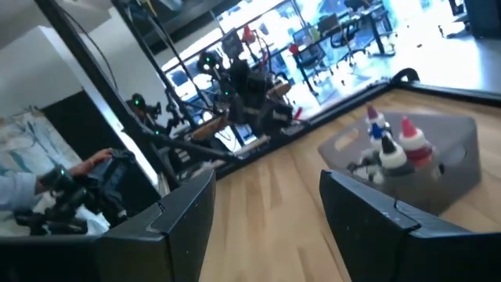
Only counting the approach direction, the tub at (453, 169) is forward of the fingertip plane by 17.7 cm.
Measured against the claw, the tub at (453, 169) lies right.
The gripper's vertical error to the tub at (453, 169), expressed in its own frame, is 8.3 cm down.
